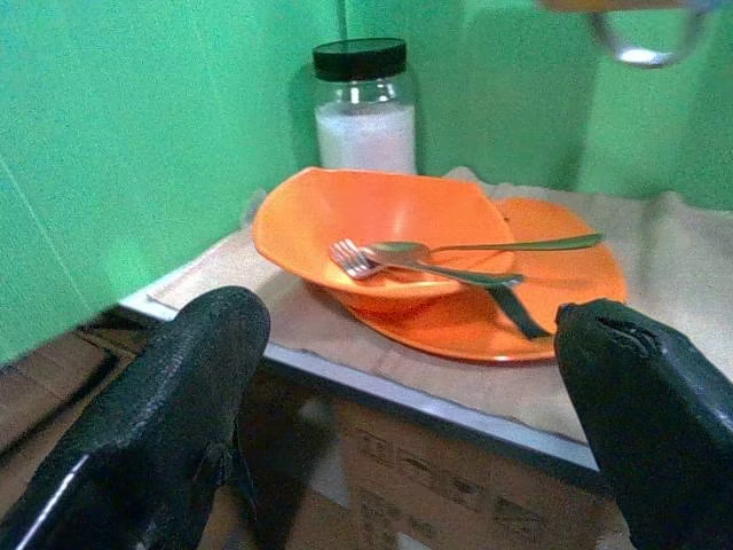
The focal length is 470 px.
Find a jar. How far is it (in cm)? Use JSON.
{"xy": [364, 105], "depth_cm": 45.2}
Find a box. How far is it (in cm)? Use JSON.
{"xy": [431, 492], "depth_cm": 54.3}
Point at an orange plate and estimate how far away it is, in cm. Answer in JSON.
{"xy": [462, 325], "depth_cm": 31.6}
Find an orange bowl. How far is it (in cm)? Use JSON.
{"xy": [318, 206], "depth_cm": 38.2}
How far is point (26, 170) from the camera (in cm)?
31.3
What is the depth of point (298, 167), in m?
0.51
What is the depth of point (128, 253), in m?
0.38
